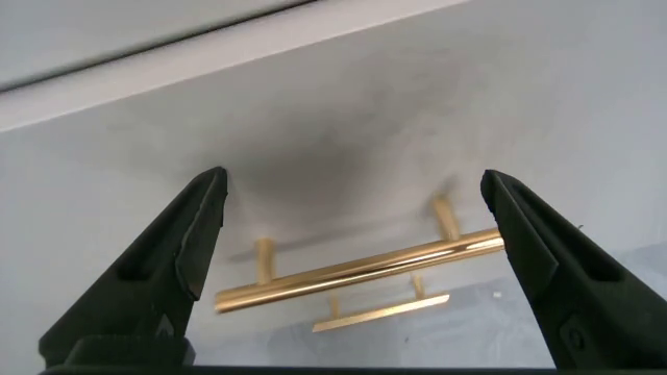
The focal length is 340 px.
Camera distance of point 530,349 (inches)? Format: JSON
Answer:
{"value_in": 20.2}
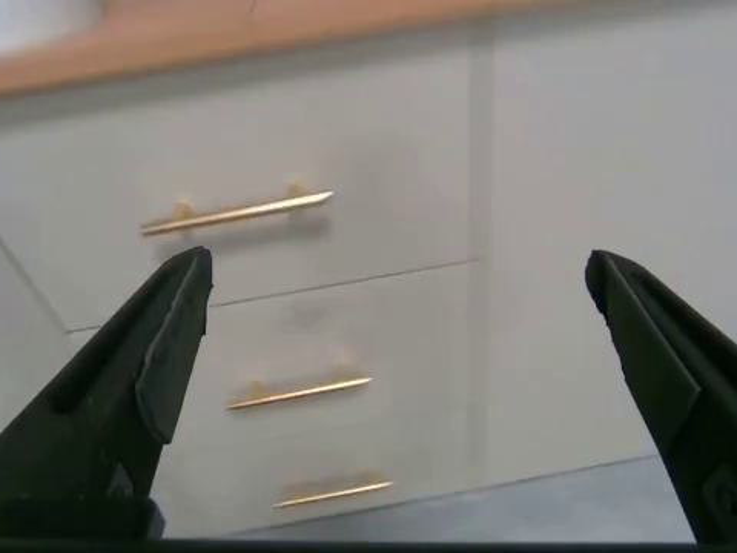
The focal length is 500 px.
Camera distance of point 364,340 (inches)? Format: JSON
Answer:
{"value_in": 21.4}
